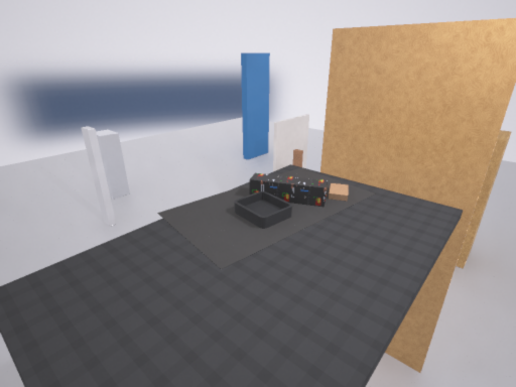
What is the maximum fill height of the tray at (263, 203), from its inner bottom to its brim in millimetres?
~24mm
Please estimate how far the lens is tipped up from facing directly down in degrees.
~66°
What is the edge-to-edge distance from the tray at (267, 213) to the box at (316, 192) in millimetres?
~9mm
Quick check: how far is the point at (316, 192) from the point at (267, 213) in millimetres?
~149mm
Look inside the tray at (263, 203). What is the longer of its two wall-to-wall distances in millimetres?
~111mm
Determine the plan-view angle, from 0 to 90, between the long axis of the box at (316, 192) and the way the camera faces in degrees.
~73°
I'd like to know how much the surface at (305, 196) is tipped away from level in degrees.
~90°
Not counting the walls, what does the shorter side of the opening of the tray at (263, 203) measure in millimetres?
~94mm
